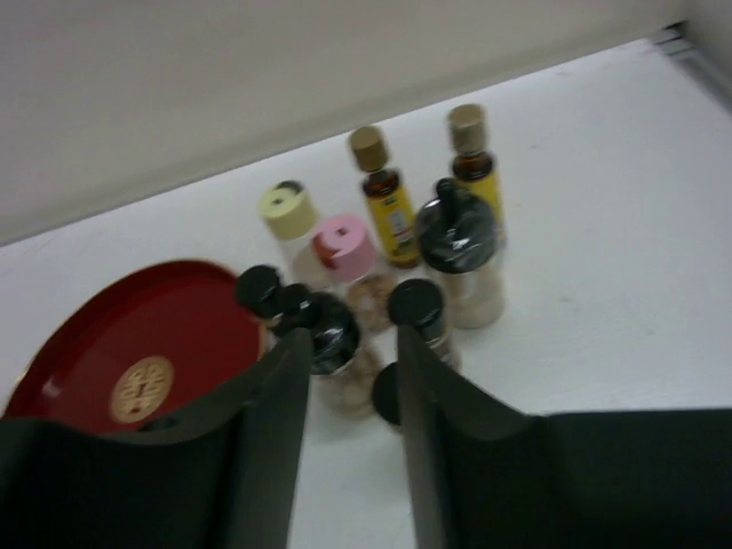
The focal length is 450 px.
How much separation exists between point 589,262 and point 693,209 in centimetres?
10.7

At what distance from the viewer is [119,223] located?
657mm

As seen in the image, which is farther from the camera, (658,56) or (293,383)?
(658,56)

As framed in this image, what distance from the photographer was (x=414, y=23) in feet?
1.791

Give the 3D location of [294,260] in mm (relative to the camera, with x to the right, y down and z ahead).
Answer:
(-72, -18, 440)

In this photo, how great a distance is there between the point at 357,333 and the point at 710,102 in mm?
459

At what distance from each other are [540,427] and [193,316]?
20.02 inches

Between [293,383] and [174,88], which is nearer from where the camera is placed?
[293,383]

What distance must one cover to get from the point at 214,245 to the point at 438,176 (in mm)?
289

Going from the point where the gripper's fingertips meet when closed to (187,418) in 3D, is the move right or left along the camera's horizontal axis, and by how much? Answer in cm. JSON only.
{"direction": "left", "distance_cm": 2.6}

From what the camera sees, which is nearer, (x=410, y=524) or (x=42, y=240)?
(x=410, y=524)

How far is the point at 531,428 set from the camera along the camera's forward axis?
3.9 centimetres

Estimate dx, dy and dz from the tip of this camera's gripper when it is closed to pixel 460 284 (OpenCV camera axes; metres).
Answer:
(0.075, -0.015, 0.192)

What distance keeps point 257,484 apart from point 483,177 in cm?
32.3

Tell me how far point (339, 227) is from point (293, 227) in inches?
2.40

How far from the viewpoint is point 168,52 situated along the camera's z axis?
0.544m

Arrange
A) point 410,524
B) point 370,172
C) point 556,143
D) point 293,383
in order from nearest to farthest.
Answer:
point 293,383 < point 410,524 < point 370,172 < point 556,143

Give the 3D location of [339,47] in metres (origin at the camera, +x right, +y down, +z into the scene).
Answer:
(-0.036, -0.290, 0.560)

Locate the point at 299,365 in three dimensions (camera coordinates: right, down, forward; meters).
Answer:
(-0.020, 0.025, 0.128)

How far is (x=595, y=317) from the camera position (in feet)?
1.215

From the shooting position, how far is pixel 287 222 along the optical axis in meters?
0.401

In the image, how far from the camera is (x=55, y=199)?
70.8 centimetres

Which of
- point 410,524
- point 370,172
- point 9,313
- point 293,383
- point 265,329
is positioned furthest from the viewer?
point 9,313

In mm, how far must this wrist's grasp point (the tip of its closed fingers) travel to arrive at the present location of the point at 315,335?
153

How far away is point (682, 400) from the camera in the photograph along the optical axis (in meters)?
0.316

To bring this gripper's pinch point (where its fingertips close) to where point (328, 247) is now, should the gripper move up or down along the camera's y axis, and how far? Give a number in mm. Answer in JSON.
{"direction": "up", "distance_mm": 44}

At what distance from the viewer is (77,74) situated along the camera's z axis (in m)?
0.555
